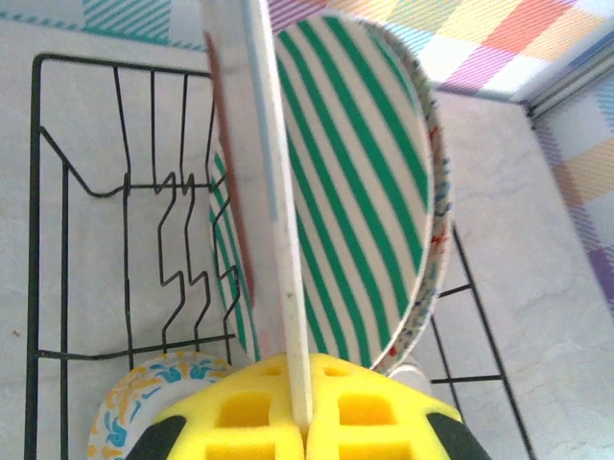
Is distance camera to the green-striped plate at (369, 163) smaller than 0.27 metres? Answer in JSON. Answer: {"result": true}
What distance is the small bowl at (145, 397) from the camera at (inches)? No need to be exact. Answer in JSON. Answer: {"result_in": 10}
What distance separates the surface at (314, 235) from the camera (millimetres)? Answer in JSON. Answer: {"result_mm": 239}
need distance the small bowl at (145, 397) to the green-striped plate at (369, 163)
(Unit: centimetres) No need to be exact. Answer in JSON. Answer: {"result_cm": 21}
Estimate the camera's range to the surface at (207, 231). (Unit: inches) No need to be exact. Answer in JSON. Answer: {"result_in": 15}
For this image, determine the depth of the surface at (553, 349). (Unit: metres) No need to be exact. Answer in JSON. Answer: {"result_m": 0.50}
